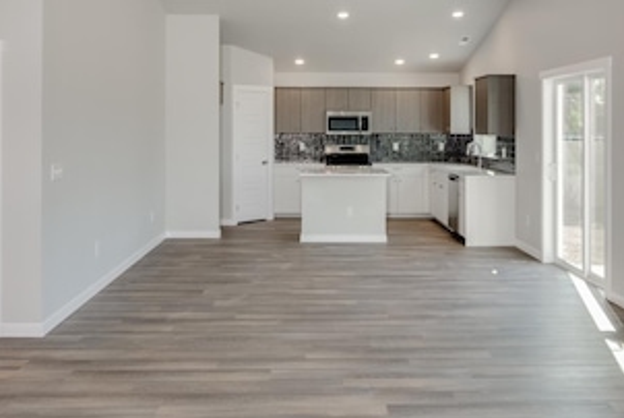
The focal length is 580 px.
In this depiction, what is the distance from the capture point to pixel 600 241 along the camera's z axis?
5425mm

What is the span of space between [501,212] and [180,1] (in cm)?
480

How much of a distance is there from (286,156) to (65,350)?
21.5 ft

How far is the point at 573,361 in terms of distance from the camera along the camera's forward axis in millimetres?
3813

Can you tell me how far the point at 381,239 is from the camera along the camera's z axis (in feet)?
25.3

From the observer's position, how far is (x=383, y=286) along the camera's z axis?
5.58 m

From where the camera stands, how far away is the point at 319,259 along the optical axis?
6.69 metres

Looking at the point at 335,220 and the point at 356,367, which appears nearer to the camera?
the point at 356,367

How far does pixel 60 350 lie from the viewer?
410 centimetres

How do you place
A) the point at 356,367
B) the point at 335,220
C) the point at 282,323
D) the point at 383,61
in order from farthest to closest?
the point at 383,61 > the point at 335,220 > the point at 282,323 > the point at 356,367

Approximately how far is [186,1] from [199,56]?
77 centimetres

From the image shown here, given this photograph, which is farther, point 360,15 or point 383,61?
point 383,61

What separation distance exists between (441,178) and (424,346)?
5089 millimetres

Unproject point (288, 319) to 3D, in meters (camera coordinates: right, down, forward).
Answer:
(-0.17, 0.83, 4.66)

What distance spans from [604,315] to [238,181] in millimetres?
5653

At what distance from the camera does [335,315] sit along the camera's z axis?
475 cm

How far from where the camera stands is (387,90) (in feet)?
32.3

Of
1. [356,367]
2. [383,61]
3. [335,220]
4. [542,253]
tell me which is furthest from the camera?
[383,61]

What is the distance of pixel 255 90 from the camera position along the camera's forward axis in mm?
9004

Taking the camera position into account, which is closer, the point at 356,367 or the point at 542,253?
the point at 356,367

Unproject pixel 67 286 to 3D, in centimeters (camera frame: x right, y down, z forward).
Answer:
(-193, 58, 478)

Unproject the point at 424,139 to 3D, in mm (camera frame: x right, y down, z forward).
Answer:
(2006, -1252, 10165)

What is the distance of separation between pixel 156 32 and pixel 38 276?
12.4 ft
